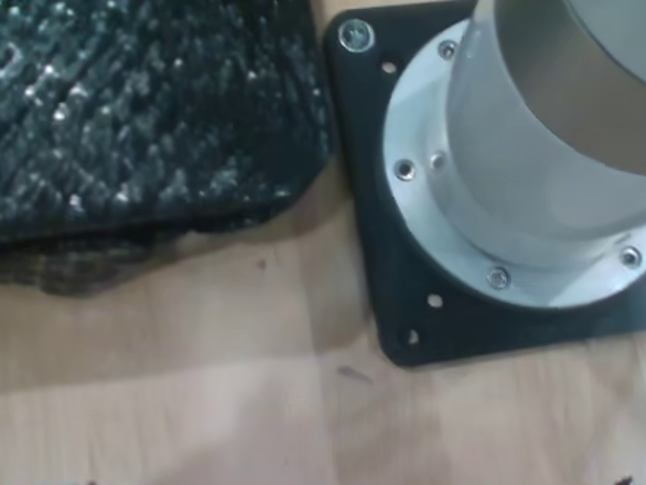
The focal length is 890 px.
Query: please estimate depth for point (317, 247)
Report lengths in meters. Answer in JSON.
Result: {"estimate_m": 0.348}
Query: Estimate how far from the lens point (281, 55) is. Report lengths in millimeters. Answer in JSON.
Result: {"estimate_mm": 267}
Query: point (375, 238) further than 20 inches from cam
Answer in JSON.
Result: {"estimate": false}
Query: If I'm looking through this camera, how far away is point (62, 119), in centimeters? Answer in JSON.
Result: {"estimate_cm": 24.9}
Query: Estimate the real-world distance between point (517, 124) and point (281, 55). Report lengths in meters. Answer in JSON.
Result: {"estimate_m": 0.072}
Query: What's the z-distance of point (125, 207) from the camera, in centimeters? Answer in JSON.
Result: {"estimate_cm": 24.6}
